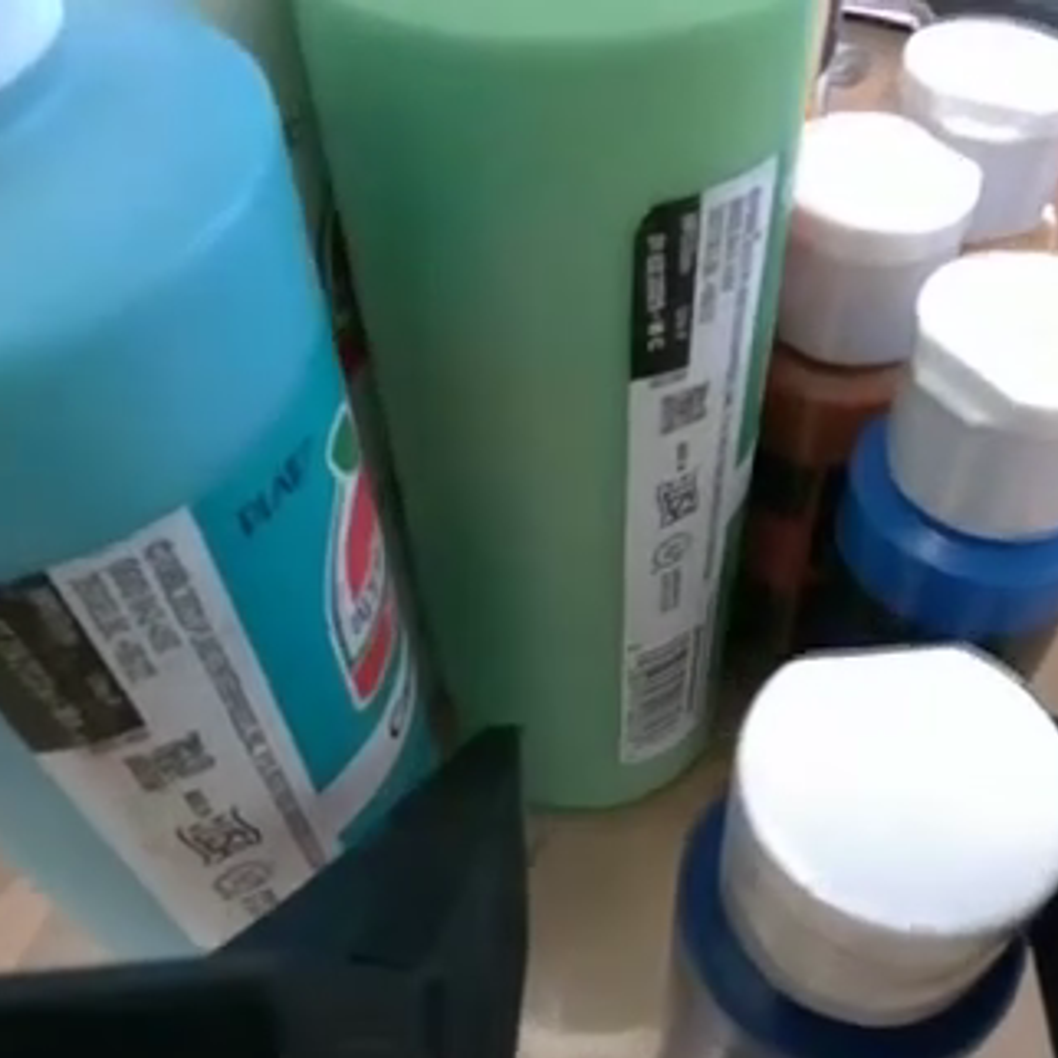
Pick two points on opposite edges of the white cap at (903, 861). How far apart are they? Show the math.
Actual span ≈ 3.0 cm
Edges: (903, 648), (903, 1023)
Span in pixels = 1023 - 648 = 375 px
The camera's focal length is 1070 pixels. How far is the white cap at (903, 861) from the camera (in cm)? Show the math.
Distance from the camera = focal length × actual span / span in pixels = 1070 × 3.0 / 375 = 8.6 cm
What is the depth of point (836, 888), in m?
0.076
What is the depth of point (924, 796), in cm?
8.1
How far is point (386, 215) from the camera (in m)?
0.096
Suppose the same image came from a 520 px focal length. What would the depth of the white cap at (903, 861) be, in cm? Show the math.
Distance from the camera = focal length × actual span / span in pixels = 520 × 3.0 / 375 = 4.2 cm
